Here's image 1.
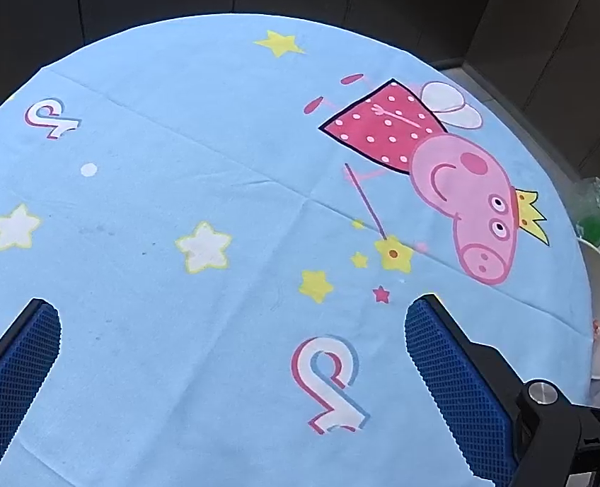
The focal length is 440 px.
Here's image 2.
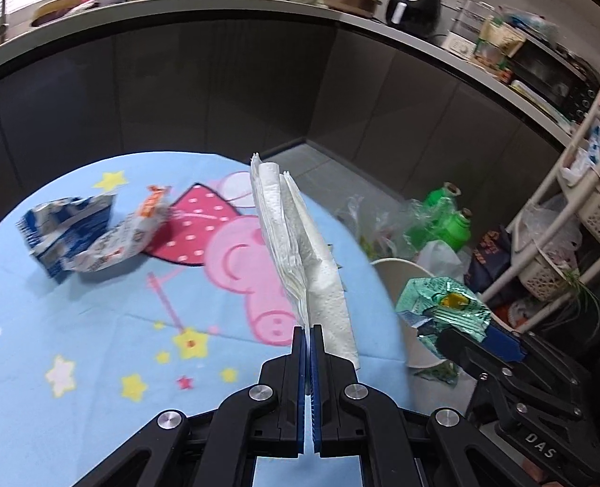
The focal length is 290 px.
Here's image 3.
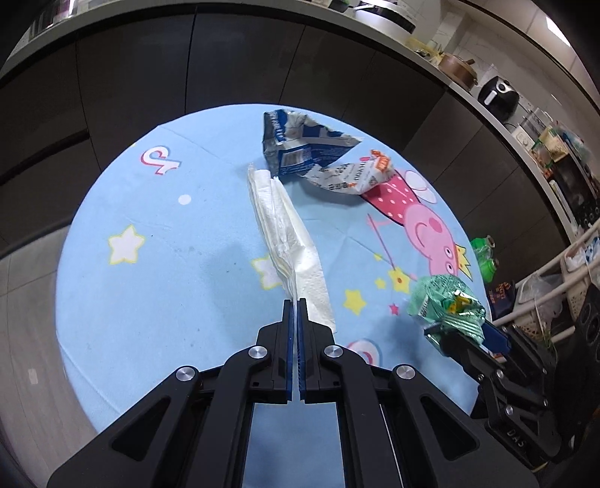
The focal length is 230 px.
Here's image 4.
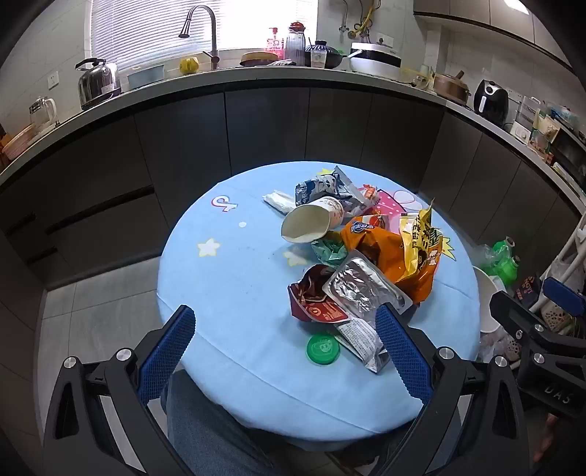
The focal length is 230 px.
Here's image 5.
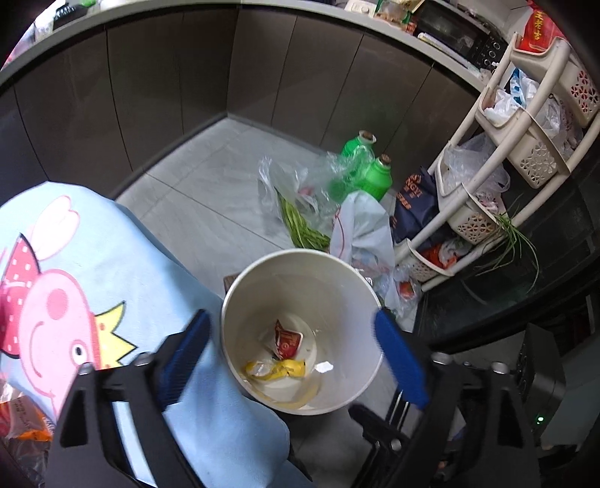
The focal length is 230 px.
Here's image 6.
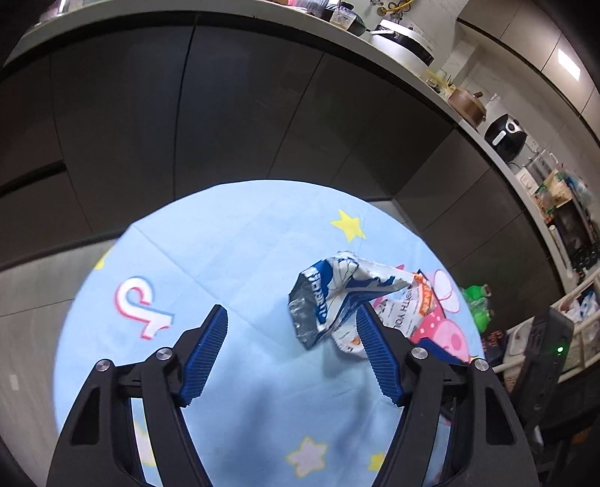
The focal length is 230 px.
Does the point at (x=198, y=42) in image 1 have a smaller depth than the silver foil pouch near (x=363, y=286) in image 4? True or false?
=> false
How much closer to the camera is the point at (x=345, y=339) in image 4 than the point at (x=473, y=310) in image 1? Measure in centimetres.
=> 6.2 cm
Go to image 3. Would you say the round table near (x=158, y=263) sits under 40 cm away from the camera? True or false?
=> true
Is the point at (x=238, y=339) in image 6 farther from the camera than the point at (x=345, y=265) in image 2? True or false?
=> false
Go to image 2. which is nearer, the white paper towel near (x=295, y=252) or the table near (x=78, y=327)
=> the white paper towel
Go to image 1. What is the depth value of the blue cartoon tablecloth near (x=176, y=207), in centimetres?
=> 30.1 cm
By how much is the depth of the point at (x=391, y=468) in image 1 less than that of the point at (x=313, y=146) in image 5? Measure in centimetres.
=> 91.1 cm
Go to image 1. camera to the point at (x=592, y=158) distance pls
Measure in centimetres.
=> 122.1 cm
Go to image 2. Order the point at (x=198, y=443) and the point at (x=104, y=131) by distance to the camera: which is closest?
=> the point at (x=198, y=443)
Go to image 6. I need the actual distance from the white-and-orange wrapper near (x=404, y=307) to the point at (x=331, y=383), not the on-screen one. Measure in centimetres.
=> 10.8 cm
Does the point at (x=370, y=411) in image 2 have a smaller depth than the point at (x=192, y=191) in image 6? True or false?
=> true
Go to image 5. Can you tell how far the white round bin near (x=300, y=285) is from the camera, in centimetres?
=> 36.2 cm
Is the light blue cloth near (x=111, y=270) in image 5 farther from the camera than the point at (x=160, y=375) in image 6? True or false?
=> true
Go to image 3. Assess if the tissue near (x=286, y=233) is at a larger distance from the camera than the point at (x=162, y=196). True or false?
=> false
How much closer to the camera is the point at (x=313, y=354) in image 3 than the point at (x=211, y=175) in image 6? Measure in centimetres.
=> 59.6 cm
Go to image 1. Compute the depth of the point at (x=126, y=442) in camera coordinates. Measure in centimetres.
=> 20.9 cm
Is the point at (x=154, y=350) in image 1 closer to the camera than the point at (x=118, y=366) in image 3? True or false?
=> false
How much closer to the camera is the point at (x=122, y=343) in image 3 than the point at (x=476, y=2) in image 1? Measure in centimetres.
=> 115.4 cm
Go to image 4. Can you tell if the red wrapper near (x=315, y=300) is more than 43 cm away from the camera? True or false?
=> false
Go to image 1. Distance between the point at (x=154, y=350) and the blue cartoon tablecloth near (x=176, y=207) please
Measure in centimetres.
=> 10.8 cm
